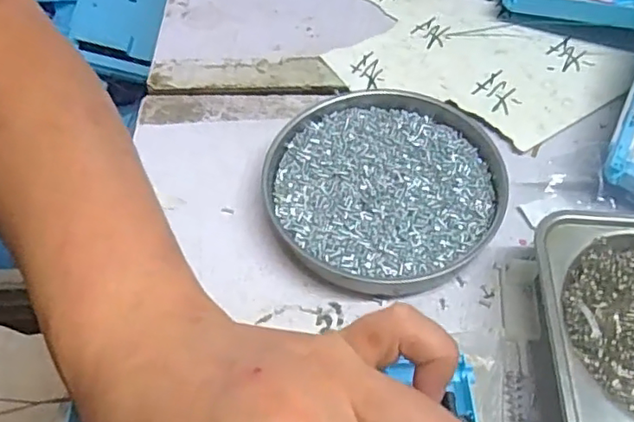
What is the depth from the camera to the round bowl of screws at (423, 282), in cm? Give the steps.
Opposite edges: (261, 192), (509, 192)
Actual span parallel to the image plane ≈ 14.8 cm
Span in pixels = 509 - 261 = 248 px
Focal length ≈ 590 px
Distance = focal length · actual span / span in pixels = 590 · 14.8 / 248 = 35.2 cm
